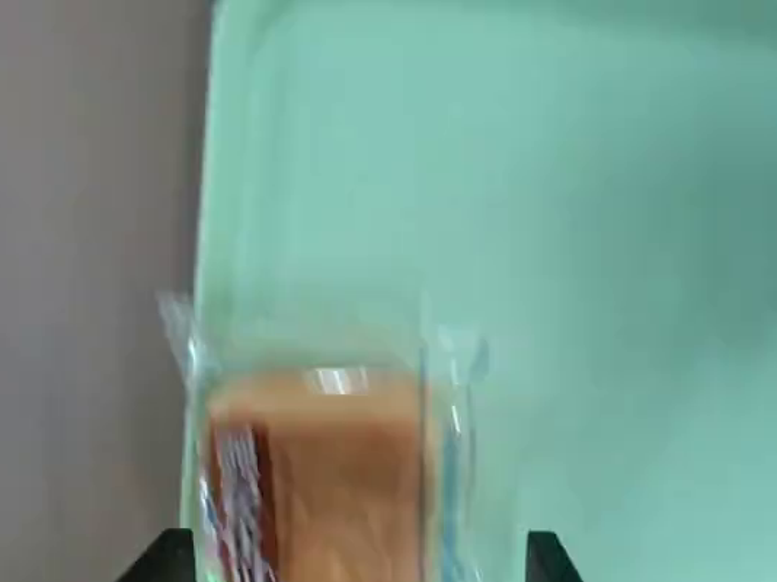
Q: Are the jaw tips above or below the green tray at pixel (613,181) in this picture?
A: below
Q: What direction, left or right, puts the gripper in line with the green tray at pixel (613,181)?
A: right
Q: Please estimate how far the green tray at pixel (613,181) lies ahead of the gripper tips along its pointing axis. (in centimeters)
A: 6 centimeters
